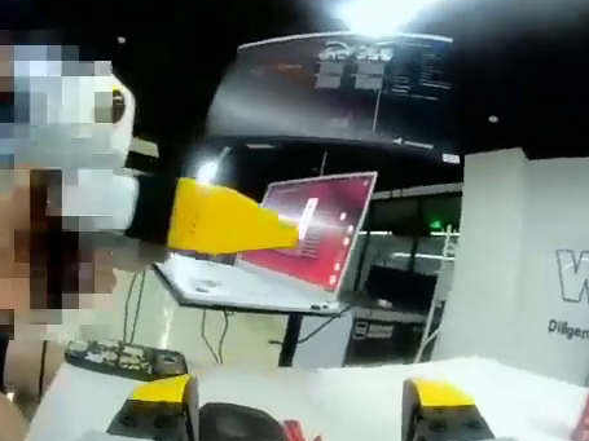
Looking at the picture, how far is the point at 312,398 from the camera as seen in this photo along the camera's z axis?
28.3 cm

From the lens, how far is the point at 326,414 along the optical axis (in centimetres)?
24.8

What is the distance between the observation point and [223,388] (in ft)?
0.906

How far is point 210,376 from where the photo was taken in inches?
11.80

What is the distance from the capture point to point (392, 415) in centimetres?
24.5

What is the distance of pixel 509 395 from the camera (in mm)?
263
